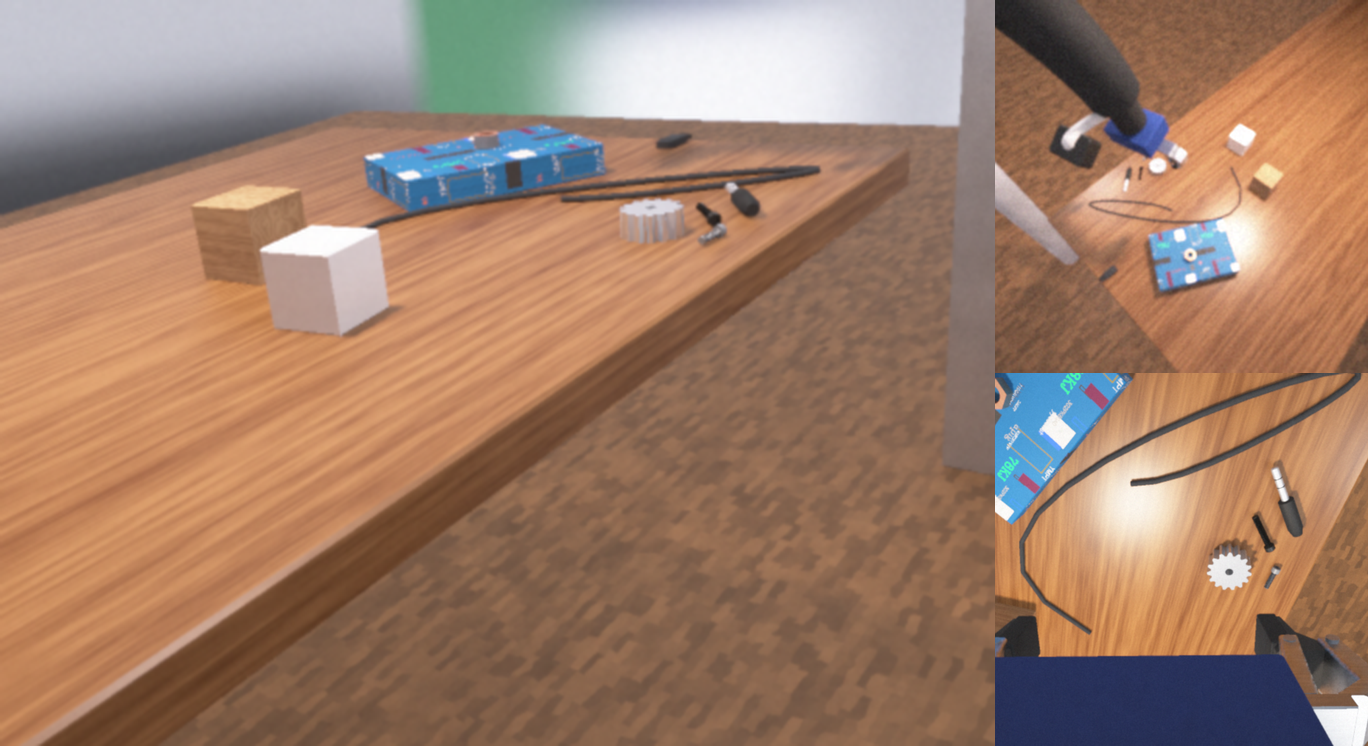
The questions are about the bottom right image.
finger-to-bolt at (1263,535) gap ... 191 millimetres
forward distance from the jaw tips along the gripper's pointing direction to the box at (1014,434) ... 153 millimetres
TCP line-up move for the plug ... 105 millimetres to the right, then 32 millimetres up
wrist image vertical delta from the gripper axis to the box at (1014,434) ... 87 millimetres up
the gear from gripper fingertips ... 181 millimetres
